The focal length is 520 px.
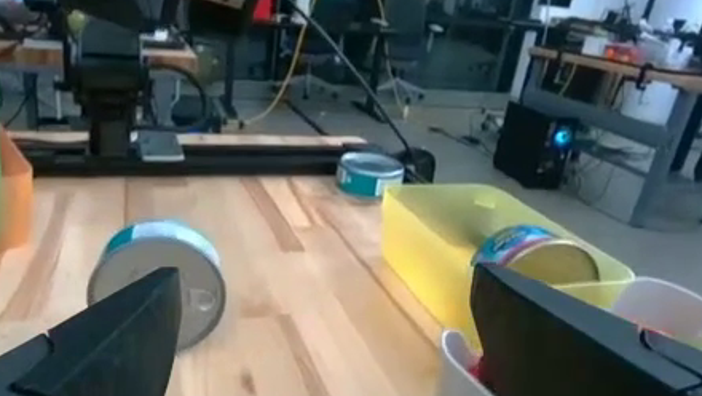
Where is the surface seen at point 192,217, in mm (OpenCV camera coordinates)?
(-167, 21, 530)

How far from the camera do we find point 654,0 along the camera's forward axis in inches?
150.55

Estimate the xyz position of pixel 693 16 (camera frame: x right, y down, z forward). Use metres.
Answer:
(2.231, -1.189, 3.683)

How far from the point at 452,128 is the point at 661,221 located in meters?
1.757

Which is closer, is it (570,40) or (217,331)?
(217,331)

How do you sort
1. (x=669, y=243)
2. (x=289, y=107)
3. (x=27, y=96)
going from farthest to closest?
(x=289, y=107), (x=669, y=243), (x=27, y=96)

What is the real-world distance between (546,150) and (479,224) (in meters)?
3.126

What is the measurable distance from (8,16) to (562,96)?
3.328 meters

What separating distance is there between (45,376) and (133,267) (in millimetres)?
268

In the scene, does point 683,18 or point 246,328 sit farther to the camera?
point 683,18

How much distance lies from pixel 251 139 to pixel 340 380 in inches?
20.42

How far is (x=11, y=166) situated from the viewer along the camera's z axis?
1.433ft

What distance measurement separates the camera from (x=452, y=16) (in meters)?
5.040

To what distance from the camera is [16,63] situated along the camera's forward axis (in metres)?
1.322

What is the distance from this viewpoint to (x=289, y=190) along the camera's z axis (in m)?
0.636

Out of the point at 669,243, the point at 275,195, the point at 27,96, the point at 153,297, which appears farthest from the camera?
the point at 669,243

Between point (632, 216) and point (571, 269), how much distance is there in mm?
3229

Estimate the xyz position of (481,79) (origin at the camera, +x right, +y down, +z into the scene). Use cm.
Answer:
(127.3, -118.3, 536.1)

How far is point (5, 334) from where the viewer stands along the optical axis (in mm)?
321

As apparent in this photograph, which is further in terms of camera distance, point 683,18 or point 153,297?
point 683,18

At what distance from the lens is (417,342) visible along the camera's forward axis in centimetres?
39.3

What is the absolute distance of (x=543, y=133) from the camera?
3.442 m

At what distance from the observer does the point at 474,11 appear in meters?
5.074
